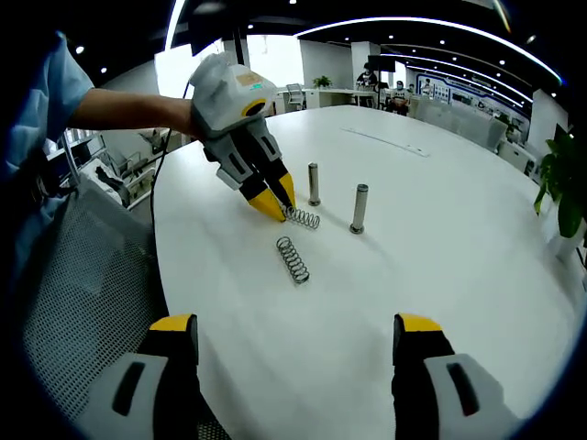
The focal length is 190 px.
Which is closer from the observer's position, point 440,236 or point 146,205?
point 440,236

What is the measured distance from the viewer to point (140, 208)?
0.758 metres

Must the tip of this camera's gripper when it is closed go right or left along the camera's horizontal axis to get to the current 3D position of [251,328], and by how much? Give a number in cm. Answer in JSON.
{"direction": "left", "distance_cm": 4.2}

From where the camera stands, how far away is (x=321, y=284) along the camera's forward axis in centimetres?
17.1

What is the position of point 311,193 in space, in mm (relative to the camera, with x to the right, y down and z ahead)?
(19, -44, 253)

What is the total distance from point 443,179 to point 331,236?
0.291 metres

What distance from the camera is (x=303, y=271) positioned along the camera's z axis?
0.176 m

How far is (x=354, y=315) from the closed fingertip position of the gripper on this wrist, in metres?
0.049

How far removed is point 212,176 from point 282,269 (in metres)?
0.288

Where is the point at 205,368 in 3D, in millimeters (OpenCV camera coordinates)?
(-74, 116, 113)

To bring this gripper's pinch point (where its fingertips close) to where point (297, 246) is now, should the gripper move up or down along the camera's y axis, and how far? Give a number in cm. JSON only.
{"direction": "up", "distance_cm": 4.1}

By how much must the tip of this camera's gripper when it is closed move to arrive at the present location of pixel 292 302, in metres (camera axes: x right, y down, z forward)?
(-0.008, 0.004, 0.034)

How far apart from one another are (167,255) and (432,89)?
723.0 cm

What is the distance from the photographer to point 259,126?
8.21 inches

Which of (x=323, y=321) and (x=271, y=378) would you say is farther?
(x=323, y=321)

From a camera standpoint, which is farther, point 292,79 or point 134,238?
point 292,79

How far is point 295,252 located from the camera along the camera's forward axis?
191 mm

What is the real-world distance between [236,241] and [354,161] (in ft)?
0.908

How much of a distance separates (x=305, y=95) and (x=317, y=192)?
4.125 meters

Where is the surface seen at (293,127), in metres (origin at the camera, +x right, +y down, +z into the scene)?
(-0.010, -0.343, 0.607)

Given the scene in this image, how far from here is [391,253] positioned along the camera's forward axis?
188 millimetres

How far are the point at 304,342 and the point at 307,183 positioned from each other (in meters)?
0.236

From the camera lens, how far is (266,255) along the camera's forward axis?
0.665 ft

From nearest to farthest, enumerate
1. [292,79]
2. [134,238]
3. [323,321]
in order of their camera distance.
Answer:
[323,321]
[134,238]
[292,79]

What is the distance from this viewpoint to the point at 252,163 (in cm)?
22.9

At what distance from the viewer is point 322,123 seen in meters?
0.643

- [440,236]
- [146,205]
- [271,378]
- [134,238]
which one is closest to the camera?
[271,378]
